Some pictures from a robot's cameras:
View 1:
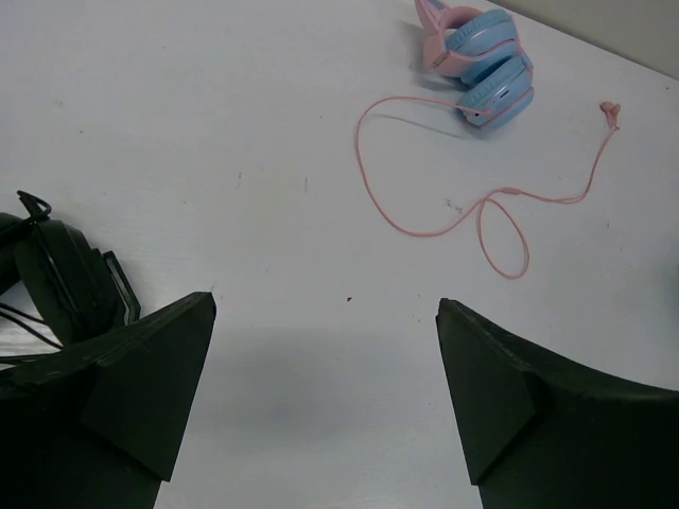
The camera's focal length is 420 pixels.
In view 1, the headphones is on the right.
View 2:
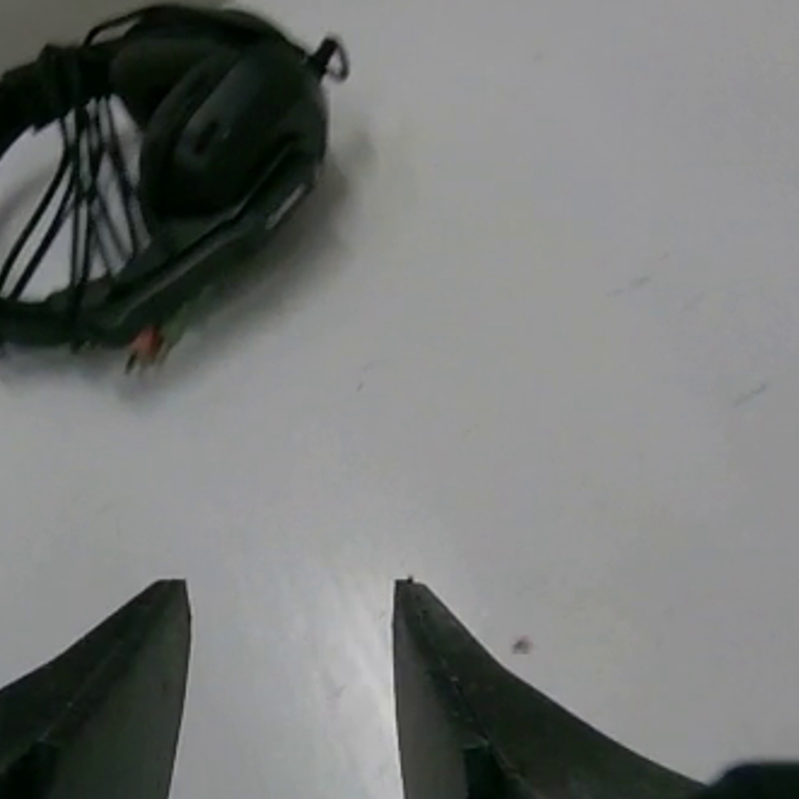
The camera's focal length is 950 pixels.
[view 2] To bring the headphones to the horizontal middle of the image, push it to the right.
